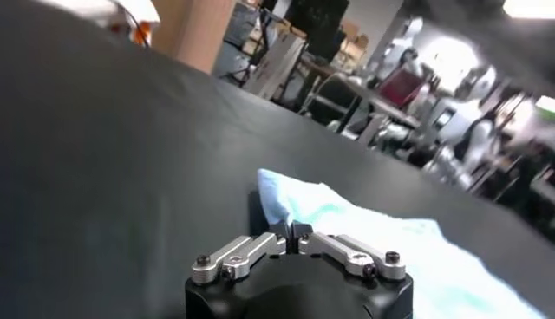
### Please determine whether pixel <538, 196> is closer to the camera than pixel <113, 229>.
no

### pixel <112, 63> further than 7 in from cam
yes

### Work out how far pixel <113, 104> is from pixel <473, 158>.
about 78.9 in

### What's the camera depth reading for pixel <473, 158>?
about 68.9 in

